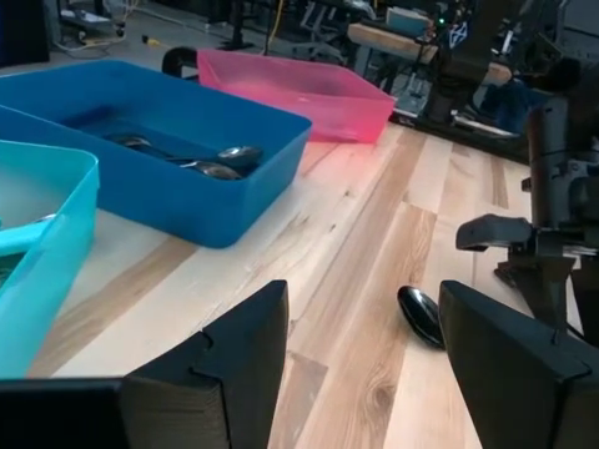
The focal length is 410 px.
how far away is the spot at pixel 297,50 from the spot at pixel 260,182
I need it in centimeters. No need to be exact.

~449 cm.

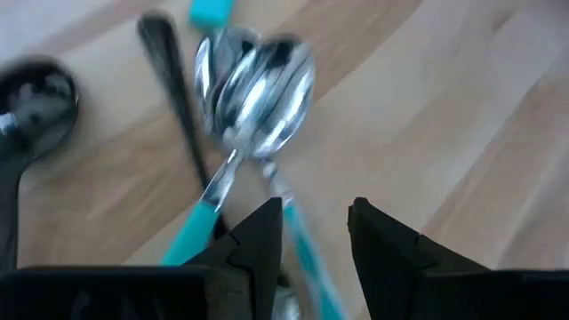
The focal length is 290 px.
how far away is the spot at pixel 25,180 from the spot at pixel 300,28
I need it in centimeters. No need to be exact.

~16 cm.

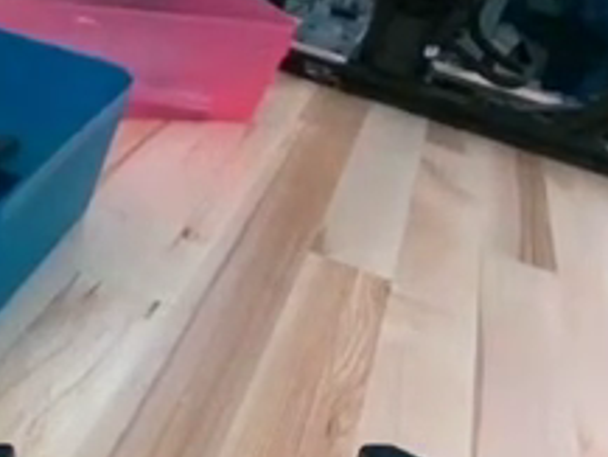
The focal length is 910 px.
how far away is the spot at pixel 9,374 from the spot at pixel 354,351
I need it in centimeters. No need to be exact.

~15 cm.

